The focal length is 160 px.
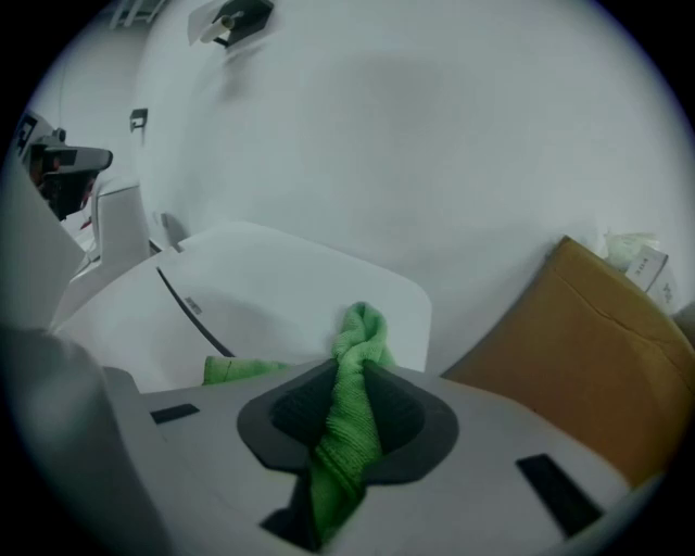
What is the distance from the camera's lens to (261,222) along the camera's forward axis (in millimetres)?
401

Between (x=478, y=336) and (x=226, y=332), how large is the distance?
1.602 feet

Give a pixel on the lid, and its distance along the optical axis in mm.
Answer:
(272, 300), 153 mm

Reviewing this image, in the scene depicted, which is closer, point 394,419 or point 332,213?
point 394,419

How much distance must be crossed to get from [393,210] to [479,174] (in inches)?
6.16

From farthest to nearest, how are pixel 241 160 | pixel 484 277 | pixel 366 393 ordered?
pixel 241 160, pixel 484 277, pixel 366 393

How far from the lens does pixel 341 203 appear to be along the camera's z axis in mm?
305

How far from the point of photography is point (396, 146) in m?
0.22

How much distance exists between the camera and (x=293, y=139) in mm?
267

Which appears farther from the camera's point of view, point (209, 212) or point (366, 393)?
point (209, 212)

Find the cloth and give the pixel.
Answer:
(351,418)

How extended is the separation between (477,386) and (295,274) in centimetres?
43.4

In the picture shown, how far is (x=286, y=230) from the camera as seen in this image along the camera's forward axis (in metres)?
0.39

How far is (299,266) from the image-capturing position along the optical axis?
7.96 inches

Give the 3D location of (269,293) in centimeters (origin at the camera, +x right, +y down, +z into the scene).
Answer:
(-8.3, 1.6, 15.9)

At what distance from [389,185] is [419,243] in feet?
0.39

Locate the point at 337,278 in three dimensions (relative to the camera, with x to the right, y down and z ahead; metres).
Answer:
(-0.016, 0.001, 0.195)

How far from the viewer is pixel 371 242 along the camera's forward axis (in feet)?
1.06

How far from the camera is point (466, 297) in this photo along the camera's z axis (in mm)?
302
